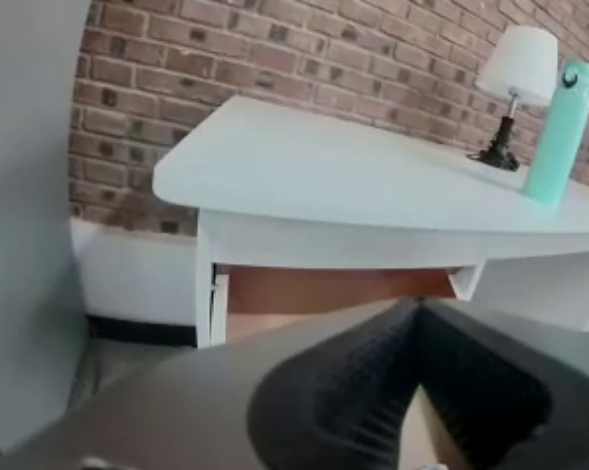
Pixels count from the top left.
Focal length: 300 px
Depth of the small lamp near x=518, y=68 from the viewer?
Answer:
439 millimetres
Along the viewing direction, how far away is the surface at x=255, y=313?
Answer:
395 millimetres
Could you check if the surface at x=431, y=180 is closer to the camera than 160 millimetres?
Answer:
No
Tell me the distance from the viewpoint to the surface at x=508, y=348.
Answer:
67 millimetres
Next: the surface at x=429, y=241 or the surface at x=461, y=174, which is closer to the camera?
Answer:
The surface at x=429, y=241
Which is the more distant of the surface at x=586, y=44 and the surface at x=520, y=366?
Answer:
The surface at x=586, y=44
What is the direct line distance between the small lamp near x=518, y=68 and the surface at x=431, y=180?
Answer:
429 millimetres
